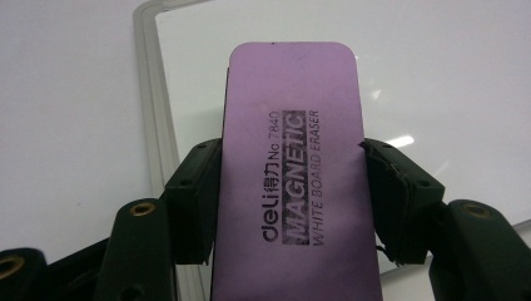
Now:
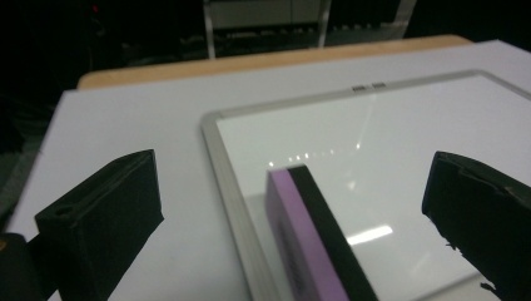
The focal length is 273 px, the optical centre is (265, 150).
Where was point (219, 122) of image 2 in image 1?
[159, 16]
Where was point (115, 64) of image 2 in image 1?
out of view
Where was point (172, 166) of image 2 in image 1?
[95, 81]
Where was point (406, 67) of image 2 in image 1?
out of view
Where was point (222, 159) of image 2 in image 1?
[156, 70]
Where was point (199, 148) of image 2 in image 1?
[133, 55]
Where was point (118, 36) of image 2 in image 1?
out of view
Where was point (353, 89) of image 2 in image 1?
out of view
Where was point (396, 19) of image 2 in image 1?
out of view
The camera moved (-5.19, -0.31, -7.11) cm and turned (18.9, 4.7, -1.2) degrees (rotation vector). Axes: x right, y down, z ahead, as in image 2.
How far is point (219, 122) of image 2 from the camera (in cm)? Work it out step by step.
Match in image 1: (159, 16)
Lens distortion: small
With the camera's turn undone = (159, 16) rotated by (-18.9, -4.7, 1.2) degrees = (146, 111)
Parallax in x = 146 - 219 = -73 px
Pixels from centre = 146 - 265 = -119 px
Depth = (focal length × move right - pixels from centre × move ahead) / parallax = (273 × (-5.19) - (-119) × (-7.11)) / (-73) = (-1416.87 - 846.09) / (-73) = -2262.96 / (-73) = 31.0 cm
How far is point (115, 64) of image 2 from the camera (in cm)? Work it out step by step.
Match in image 1: out of view, so can't triangulate
Estimated depth ≈ 147.9 cm
